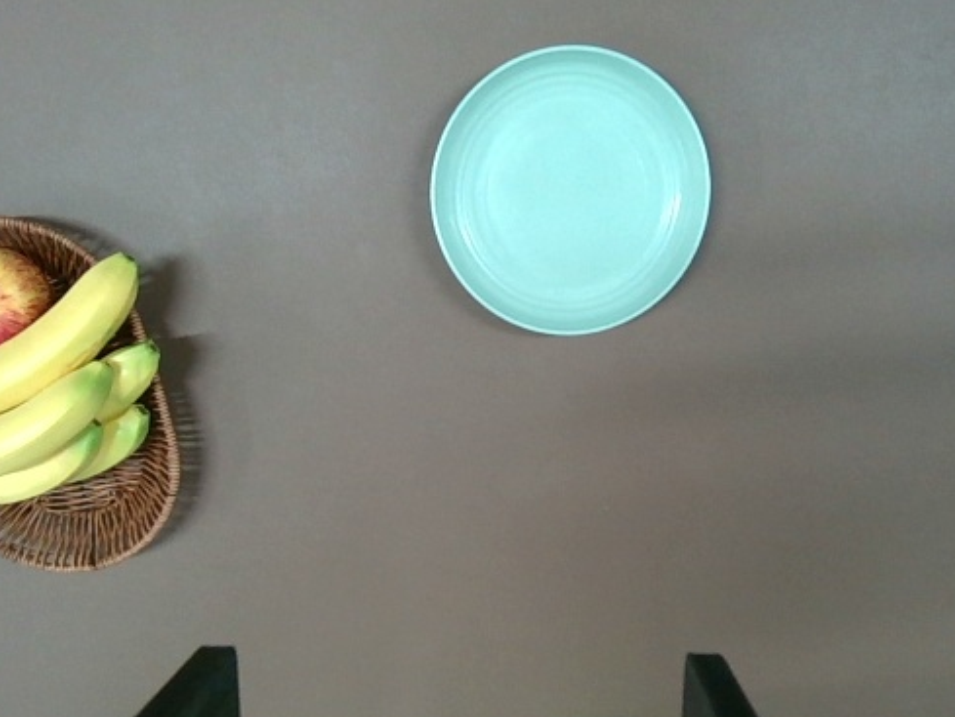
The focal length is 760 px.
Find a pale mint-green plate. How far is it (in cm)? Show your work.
Pixel: (571, 178)
Opposite edges: (570, 45), (570, 333)
Size in pixels = 333 - 45 = 288 px
True size ≈ 19.8 cm
Distance from the camera = focal length * true size / size in pixels = 760 * 19.8 / 288 = 52.2 cm
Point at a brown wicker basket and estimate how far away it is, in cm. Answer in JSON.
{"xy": [94, 524], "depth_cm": 61.2}
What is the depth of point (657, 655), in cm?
66.7
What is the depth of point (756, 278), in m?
0.58
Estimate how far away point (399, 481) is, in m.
0.62
